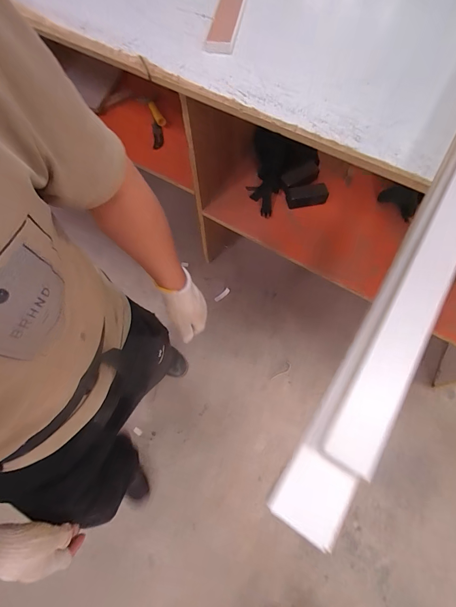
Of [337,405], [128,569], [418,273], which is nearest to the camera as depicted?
[337,405]

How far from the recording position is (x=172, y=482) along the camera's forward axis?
1.040 m

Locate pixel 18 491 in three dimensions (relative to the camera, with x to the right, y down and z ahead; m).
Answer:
(-0.326, 0.292, 0.479)

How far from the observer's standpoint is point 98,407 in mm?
407

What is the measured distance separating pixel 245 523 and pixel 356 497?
1.197 feet

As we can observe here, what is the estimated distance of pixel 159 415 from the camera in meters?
1.115

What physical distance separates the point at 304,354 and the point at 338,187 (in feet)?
1.963

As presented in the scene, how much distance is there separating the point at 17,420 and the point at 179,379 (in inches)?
35.34

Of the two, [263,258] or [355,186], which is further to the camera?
[263,258]

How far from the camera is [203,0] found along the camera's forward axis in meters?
0.895

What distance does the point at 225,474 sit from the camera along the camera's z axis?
103.5 cm

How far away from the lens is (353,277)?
0.943 meters

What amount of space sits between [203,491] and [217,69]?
3.751ft

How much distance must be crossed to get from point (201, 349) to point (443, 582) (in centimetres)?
99.6

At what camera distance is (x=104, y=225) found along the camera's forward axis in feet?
1.341

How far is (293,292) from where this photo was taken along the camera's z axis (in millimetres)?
1250

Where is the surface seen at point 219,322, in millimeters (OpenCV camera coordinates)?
(-36, 77, 1249)

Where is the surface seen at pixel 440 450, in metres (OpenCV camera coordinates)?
(0.675, 0.466, 1.021)

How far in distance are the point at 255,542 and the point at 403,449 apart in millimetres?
556

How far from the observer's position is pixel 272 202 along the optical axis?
1025mm

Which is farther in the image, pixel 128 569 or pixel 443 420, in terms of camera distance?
pixel 443 420

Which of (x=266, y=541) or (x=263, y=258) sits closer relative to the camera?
(x=266, y=541)

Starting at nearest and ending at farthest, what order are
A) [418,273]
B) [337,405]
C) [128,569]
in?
1. [337,405]
2. [418,273]
3. [128,569]
